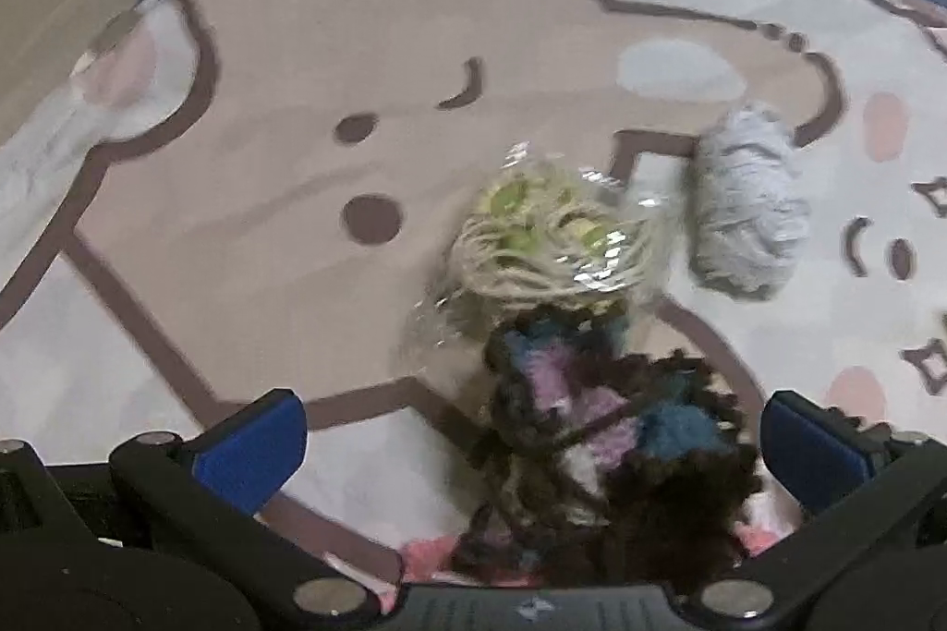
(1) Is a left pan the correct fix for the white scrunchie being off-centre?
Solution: No
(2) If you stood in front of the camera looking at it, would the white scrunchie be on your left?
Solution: Yes
